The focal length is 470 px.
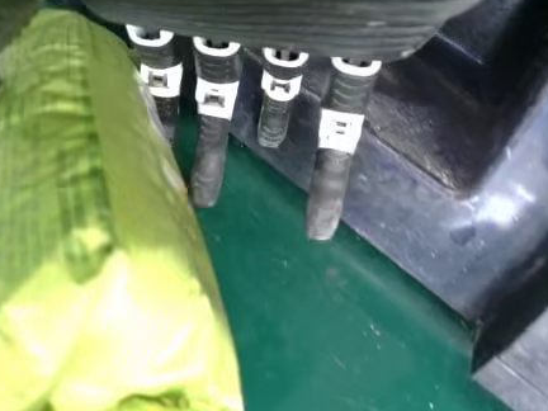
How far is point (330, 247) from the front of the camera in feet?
0.63

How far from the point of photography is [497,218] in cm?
16.9

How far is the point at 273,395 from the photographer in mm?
131

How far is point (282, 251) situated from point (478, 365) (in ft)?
0.27

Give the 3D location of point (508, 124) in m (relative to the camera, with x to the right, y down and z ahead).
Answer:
(0.090, -0.029, 0.167)

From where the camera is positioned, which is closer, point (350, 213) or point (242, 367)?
point (242, 367)

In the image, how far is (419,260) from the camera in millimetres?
188

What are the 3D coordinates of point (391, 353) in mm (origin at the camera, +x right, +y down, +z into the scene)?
(42, 54, 164)

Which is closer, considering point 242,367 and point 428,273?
point 242,367

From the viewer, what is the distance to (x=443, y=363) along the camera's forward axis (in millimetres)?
172

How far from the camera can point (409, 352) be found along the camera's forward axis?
0.17 m

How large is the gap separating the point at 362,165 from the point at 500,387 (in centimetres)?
9.9

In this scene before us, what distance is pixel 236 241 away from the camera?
0.17m

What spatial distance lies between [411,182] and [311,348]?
0.246 feet

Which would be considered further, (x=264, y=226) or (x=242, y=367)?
(x=264, y=226)

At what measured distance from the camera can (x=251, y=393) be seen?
0.13 metres

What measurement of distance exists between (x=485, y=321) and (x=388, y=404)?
0.195ft

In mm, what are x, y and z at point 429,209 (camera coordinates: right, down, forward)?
(61, 2, 180)

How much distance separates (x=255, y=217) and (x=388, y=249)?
5.7cm

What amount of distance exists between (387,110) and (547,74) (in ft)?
0.27

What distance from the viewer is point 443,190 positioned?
177mm
